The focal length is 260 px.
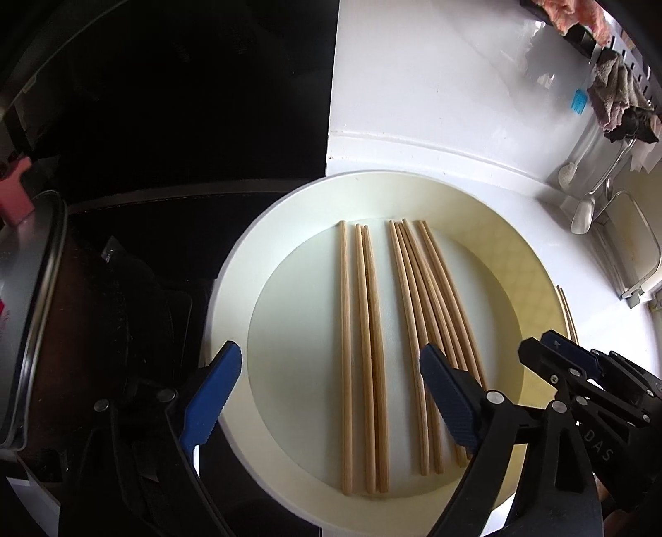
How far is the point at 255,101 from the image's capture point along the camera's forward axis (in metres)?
0.21

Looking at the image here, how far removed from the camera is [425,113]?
0.949ft

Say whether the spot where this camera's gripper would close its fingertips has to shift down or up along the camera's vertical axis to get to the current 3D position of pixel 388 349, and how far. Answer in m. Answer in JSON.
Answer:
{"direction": "down", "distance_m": 0.023}

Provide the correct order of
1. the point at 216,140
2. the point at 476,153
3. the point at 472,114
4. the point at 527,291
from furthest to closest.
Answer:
the point at 476,153 > the point at 472,114 > the point at 216,140 > the point at 527,291

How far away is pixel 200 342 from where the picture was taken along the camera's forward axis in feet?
0.66

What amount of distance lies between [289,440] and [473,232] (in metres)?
0.26

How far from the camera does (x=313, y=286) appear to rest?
21.6 cm

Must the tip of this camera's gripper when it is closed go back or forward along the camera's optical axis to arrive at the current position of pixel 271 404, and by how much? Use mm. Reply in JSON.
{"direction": "forward", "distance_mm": 36}

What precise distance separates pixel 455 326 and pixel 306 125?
9.83 inches

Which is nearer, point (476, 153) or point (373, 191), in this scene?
point (373, 191)

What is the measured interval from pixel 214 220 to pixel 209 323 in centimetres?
18.1

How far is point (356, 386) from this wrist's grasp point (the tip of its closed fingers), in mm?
67

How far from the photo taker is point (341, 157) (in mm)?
350

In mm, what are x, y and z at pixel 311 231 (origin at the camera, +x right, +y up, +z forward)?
(-18, 42, 235)

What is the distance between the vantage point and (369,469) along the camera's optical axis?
143 mm

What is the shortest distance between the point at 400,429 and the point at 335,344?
0.09 metres

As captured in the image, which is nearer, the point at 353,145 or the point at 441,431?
the point at 441,431

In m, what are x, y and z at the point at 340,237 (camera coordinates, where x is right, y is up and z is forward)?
(0.009, 0.038, 0.242)

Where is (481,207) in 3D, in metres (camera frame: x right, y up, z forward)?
(0.151, 0.069, 0.215)

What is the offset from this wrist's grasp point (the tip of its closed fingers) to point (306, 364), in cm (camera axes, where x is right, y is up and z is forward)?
(-1.8, -3.1, 5.3)

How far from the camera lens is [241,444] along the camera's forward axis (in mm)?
108

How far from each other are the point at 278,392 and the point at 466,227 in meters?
0.24

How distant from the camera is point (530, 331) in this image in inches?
7.66

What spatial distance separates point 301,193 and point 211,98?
0.16 m

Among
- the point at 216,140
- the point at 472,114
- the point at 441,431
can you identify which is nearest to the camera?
the point at 441,431

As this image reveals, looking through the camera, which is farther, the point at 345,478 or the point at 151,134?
the point at 151,134

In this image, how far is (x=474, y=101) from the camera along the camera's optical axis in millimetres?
257
